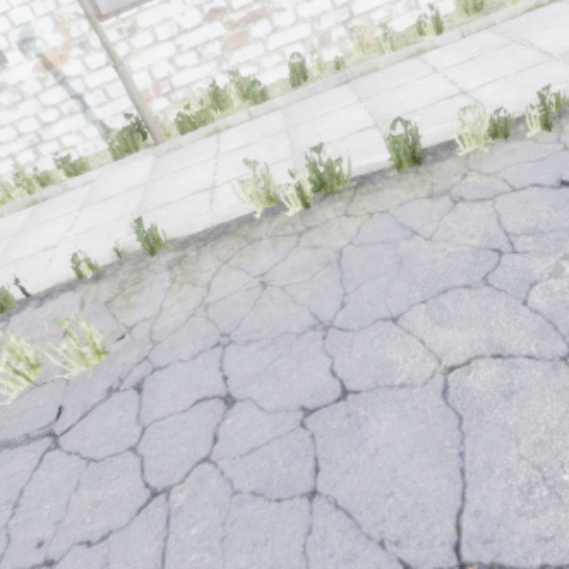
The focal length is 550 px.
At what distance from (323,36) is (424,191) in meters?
5.47

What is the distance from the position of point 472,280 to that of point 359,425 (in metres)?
1.27

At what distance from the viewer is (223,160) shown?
7.06 meters

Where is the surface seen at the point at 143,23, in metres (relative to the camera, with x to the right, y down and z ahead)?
(-2.20, -4.09, 8.72)

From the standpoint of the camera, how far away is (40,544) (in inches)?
119

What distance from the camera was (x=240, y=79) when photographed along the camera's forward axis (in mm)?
8745

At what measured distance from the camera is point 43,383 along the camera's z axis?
4.33m

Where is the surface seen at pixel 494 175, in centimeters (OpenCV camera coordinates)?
(170, -88, 439)

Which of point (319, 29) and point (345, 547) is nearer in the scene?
point (345, 547)

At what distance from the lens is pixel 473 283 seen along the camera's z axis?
11.3 feet

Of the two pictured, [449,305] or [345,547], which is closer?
[345,547]

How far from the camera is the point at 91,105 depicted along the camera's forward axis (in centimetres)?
935

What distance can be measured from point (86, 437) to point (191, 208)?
3.16 metres

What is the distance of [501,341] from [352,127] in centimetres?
402

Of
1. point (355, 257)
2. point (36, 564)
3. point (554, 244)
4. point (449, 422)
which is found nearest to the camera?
point (449, 422)

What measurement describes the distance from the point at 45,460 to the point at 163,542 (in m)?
1.28

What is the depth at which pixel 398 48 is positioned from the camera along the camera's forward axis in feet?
26.4

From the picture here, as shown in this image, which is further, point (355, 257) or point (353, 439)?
point (355, 257)

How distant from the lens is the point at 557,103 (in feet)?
15.9

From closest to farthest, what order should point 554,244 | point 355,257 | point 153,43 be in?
point 554,244
point 355,257
point 153,43

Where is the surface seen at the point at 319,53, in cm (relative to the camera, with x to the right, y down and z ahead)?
(56, -360, 862)

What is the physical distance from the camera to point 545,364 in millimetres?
2755

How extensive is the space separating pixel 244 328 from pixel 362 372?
1096 millimetres
